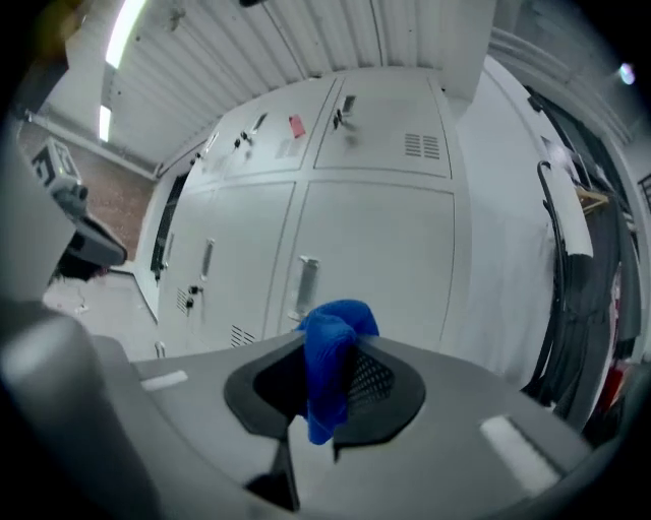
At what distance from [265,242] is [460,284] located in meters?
0.330

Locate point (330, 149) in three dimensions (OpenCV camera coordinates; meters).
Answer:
(0.004, -0.217, 0.274)

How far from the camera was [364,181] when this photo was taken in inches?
9.56

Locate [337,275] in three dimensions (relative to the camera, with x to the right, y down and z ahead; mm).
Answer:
(14, 28, 233)

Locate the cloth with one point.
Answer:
[330, 366]

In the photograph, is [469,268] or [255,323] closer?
[469,268]

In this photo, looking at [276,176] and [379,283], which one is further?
[276,176]

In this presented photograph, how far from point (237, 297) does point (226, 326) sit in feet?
0.257

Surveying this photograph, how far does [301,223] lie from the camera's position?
0.264 metres

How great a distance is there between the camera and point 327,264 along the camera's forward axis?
240 mm

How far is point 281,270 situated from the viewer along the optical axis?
0.262 metres

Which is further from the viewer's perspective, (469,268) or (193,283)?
(193,283)

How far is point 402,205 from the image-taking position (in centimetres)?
22.0

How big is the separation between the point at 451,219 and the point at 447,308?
0.431 feet

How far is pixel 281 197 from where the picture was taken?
0.941ft

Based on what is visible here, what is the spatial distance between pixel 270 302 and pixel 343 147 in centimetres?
32.6

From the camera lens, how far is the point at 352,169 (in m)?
0.253

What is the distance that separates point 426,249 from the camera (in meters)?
0.201

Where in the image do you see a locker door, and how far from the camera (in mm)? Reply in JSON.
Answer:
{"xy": [376, 253], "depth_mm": 221}
